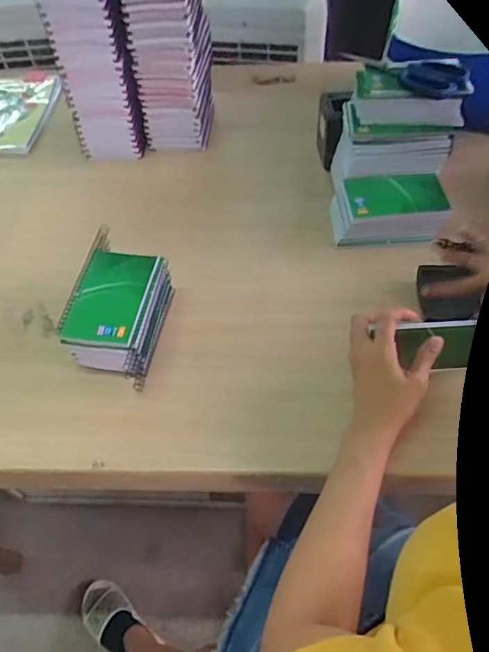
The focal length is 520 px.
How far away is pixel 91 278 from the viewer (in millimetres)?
639

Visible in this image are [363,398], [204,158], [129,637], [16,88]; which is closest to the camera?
[363,398]

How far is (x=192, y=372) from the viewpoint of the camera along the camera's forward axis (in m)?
0.650

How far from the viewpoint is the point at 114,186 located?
90.2 cm

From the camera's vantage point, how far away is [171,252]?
791 millimetres

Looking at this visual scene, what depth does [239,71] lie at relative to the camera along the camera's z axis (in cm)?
115.0

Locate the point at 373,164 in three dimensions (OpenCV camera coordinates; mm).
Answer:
(193, -242, 779)

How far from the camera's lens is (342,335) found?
26.27 inches

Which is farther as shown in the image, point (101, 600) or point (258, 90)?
point (101, 600)

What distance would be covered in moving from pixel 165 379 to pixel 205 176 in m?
0.417

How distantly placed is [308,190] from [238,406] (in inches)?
16.86

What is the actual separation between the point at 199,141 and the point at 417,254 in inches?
17.47

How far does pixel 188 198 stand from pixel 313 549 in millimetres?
601

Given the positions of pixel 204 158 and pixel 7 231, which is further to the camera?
pixel 204 158

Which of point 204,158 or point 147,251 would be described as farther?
point 204,158

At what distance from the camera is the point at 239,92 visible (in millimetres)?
1108

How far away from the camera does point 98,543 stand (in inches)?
59.18

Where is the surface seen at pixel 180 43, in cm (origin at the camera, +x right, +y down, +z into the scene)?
(-9.9, -43.4, 79.8)

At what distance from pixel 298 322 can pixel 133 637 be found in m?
0.985

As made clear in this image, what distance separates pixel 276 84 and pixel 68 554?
1356mm

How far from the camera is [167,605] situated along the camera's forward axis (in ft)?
4.626

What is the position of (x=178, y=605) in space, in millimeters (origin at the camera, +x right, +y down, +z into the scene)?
(-178, 756, 1407)

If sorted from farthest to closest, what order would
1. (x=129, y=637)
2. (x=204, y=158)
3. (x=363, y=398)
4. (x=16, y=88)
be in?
(x=129, y=637) → (x=16, y=88) → (x=204, y=158) → (x=363, y=398)
